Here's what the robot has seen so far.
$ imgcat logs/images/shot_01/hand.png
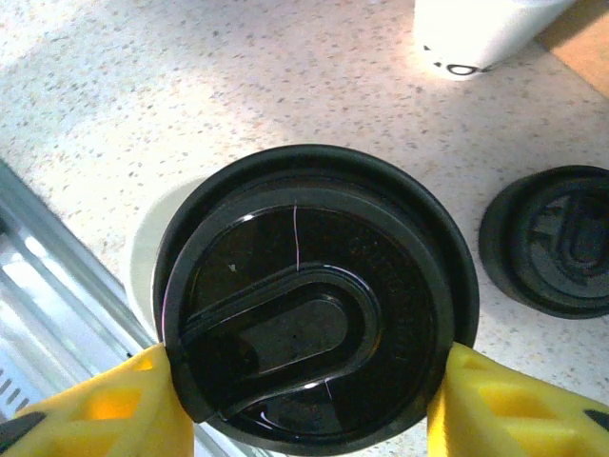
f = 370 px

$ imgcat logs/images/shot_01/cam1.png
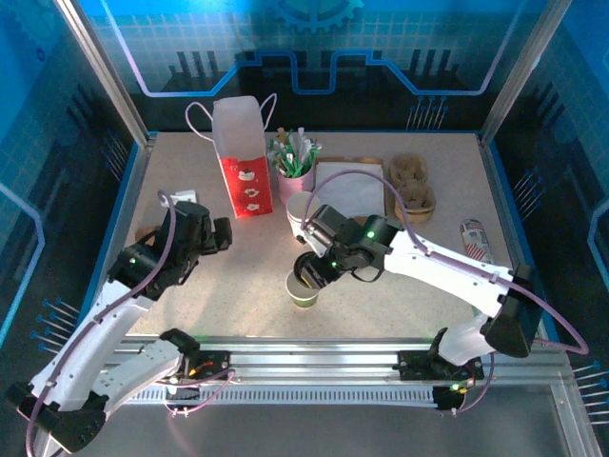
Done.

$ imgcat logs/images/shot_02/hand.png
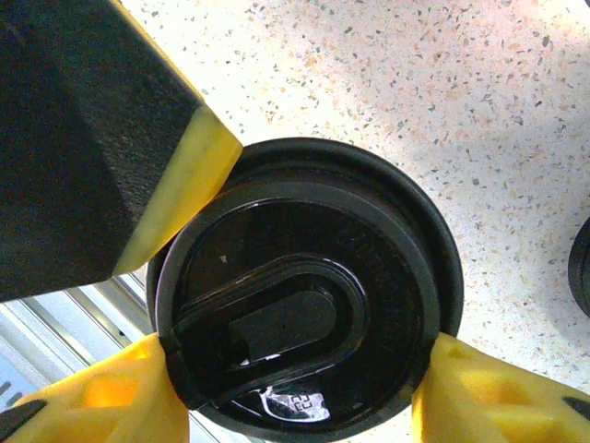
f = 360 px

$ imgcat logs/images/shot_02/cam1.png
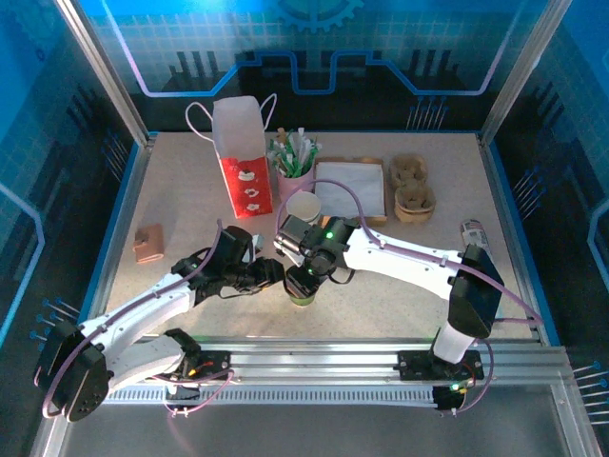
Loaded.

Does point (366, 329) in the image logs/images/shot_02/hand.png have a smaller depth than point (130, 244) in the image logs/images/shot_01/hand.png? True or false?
true
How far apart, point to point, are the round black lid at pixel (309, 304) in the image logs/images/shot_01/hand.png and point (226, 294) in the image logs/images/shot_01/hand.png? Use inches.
0.8 in
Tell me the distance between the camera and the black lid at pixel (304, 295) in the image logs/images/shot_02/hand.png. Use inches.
3.3 in
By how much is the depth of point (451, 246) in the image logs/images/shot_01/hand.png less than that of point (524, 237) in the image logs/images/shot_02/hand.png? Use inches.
4.0 in
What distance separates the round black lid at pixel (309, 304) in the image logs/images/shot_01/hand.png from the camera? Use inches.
3.4 in
